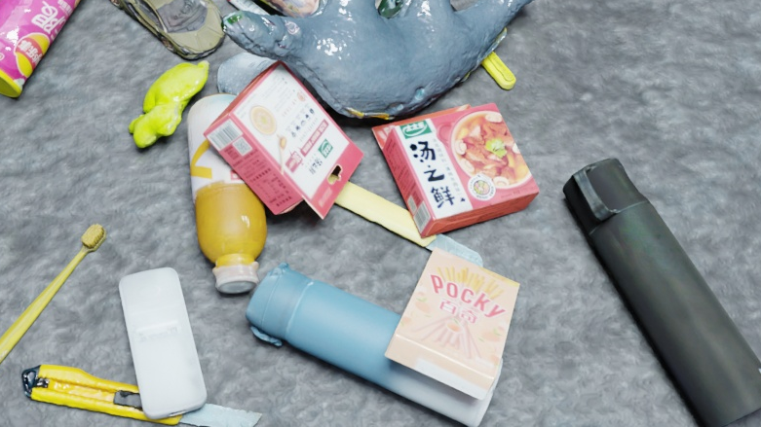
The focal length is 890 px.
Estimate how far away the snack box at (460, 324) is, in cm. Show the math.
Endpoints: (484, 268), (433, 379)
Actual size ≈ 10.4 cm
Apparent size = √((484 − 433)² + (379 − 268)²) = 122 px
Distance = focal length × actual size / apparent size = 890 × 10.4 / 122 = 75.9 cm
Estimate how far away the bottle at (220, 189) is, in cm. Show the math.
Endpoints: (215, 93), (240, 293)
Actual size ≈ 19.0 cm
Apparent size = √((240 − 215)² + (293 − 93)²) = 202 px
Distance = focal length × actual size / apparent size = 890 × 19.0 / 202 = 83.7 cm
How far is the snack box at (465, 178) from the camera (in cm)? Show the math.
Endpoints: (395, 183), (518, 147)
Actual size ≈ 12.3 cm
Apparent size = √((518 − 395)² + (183 − 147)²) = 128 px
Distance = focal length × actual size / apparent size = 890 × 12.3 / 128 = 85.5 cm
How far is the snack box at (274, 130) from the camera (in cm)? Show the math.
Endpoints: (236, 95), (333, 203)
Actual size ≈ 13.6 cm
Apparent size = √((333 − 236)² + (203 − 95)²) = 145 px
Distance = focal length × actual size / apparent size = 890 × 13.6 / 145 = 83.5 cm
